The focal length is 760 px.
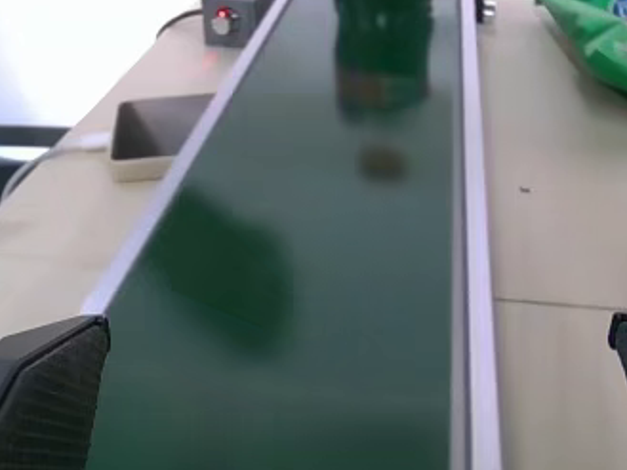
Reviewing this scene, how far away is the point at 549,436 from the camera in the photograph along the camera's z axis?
22.8 cm

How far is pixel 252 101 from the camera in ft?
0.896

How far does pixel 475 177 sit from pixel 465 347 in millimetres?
75

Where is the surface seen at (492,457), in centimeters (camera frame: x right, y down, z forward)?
(3.2, 4.0, 13.5)

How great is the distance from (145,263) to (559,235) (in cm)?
19.8

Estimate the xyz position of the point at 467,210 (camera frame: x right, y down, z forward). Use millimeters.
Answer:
(42, -6, 206)

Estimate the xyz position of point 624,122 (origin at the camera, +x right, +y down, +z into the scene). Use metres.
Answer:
(0.167, -0.060, 0.413)

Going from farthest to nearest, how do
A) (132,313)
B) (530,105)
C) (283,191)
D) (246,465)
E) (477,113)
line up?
1. (530,105)
2. (477,113)
3. (283,191)
4. (132,313)
5. (246,465)

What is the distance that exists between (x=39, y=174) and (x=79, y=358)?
1.052 feet

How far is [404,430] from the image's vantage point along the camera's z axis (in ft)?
0.467

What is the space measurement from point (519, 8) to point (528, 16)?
16 mm

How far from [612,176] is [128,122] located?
0.251m

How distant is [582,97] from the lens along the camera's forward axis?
0.437 m

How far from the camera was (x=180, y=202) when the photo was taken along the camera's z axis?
21.3cm

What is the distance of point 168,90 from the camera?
468 millimetres

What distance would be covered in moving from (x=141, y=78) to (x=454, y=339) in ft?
1.246

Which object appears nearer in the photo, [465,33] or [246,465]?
[246,465]

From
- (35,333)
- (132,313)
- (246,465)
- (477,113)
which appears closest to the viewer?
(35,333)

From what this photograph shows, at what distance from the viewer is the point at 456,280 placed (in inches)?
7.10

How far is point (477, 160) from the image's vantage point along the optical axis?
0.758 ft

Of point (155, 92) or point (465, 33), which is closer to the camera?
point (465, 33)

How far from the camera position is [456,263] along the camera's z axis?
0.611 ft

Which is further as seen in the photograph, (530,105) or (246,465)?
(530,105)
